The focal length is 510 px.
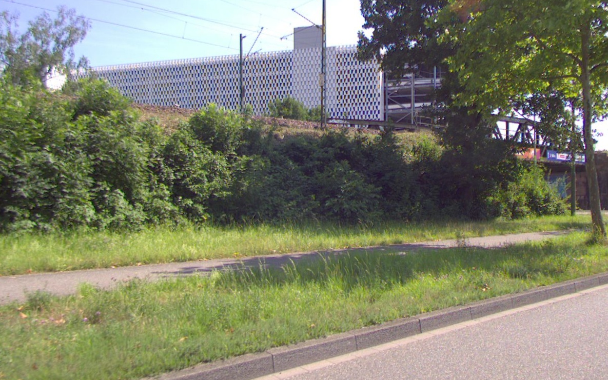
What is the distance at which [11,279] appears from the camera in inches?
352

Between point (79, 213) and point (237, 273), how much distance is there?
7.19 metres

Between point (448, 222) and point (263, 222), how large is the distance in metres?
9.72

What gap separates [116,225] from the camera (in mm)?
15229

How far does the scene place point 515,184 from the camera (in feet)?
104

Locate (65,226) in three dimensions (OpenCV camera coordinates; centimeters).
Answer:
(-667, 98, 1445)

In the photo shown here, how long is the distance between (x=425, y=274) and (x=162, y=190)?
12.6m

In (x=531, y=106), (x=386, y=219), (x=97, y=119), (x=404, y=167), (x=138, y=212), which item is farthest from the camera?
(x=531, y=106)

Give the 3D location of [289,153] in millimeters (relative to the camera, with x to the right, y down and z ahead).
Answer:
(-696, -1689, 24414)

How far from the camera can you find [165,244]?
508 inches

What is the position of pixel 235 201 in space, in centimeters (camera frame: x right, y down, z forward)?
(-255, 43, 1916)

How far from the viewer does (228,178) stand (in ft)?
66.9

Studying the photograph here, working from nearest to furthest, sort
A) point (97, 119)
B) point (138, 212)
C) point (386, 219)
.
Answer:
point (138, 212) < point (97, 119) < point (386, 219)

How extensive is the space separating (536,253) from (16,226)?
498 inches

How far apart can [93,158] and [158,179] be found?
10.1 feet

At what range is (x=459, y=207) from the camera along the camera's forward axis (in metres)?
26.7

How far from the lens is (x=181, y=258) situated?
1138 cm

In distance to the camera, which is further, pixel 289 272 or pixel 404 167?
pixel 404 167

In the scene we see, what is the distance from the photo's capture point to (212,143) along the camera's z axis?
20.7 meters

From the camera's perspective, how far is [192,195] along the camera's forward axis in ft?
60.7

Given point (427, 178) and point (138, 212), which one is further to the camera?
point (427, 178)

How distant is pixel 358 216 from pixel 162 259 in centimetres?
1135

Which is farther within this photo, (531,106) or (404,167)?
(531,106)
